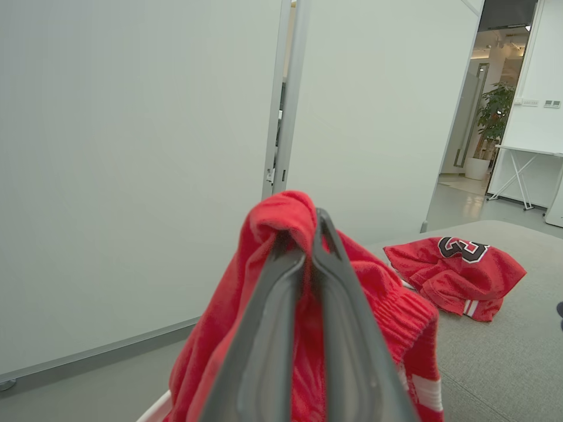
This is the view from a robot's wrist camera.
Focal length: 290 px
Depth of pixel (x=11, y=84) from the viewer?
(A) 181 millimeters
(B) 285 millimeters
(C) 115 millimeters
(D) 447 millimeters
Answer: (D) 447 millimeters
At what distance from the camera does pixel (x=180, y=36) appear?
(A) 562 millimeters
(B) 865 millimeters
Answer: (A) 562 millimeters
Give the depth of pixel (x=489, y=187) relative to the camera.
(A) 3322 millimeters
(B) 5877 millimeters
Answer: (A) 3322 millimeters
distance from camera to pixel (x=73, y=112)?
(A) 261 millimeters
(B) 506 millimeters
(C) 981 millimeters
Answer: (B) 506 millimeters
